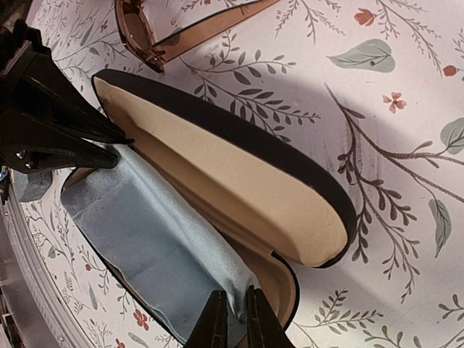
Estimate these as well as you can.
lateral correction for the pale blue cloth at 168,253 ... left
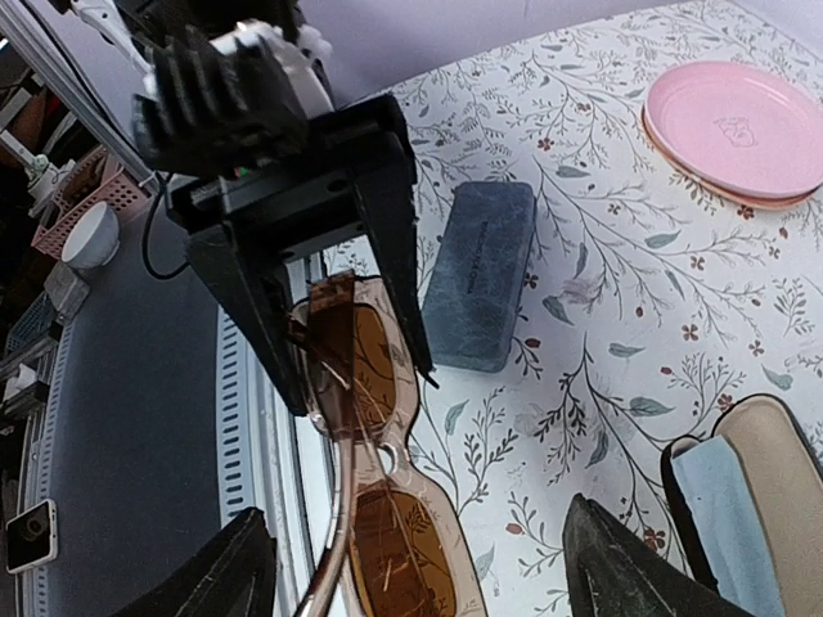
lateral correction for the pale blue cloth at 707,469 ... right
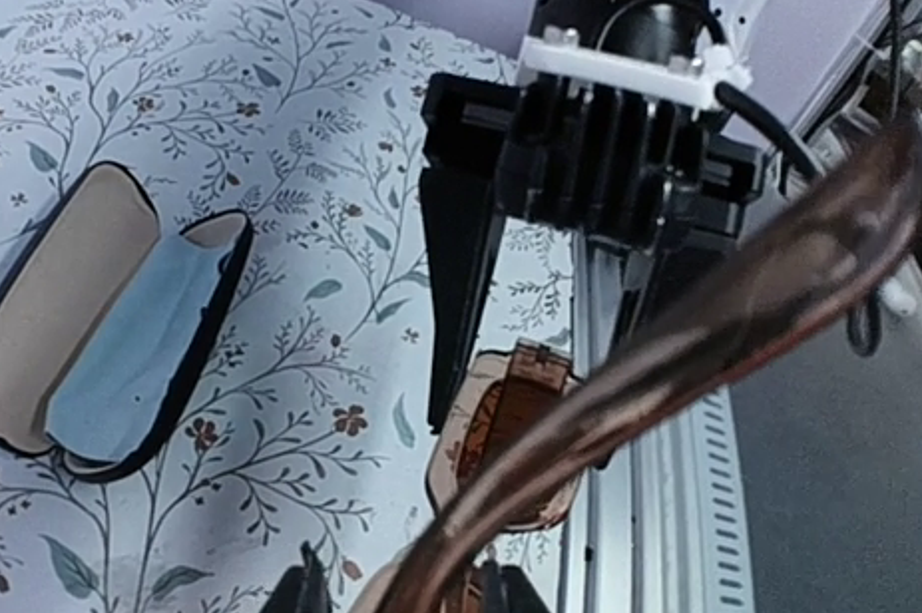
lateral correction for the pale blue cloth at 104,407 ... left
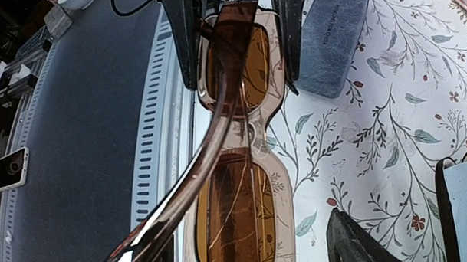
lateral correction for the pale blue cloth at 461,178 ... right
